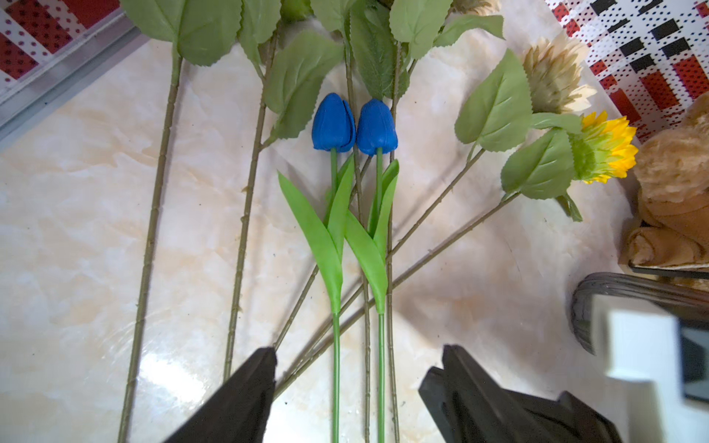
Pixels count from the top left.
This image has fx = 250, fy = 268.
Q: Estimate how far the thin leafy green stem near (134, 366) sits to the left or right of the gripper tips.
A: 0.148 m to the left.
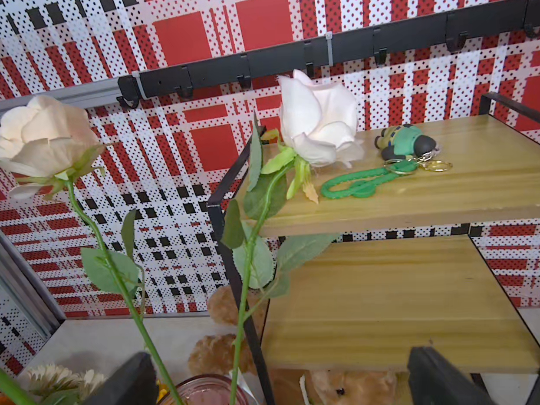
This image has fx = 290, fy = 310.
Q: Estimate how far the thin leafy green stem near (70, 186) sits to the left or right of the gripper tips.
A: 0.185 m to the left.
